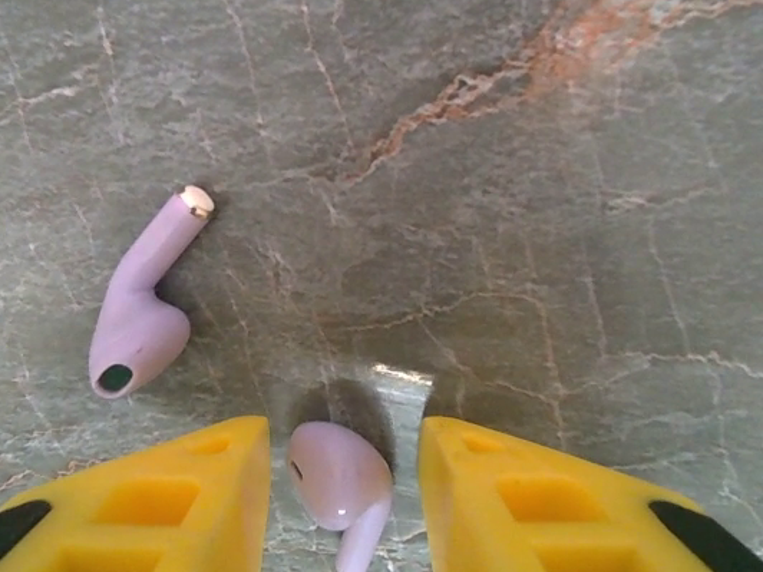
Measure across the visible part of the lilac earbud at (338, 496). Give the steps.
Real size ≈ 1.5 cm
Edges: (307, 513), (390, 470)
Size in pixels = √((390 − 307)² + (513 − 470)²) = 93 px
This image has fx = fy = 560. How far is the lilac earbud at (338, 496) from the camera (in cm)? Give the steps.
Depth = focal length × real size / size in pixels = 560 × 1.5 / 93 = 9.0 cm
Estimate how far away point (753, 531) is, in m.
0.087
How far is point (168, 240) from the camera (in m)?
0.081
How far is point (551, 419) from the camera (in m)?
0.086
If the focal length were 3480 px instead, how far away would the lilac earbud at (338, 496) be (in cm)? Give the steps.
Depth = focal length × real size / size in pixels = 3480 × 1.5 / 93 = 56.1 cm
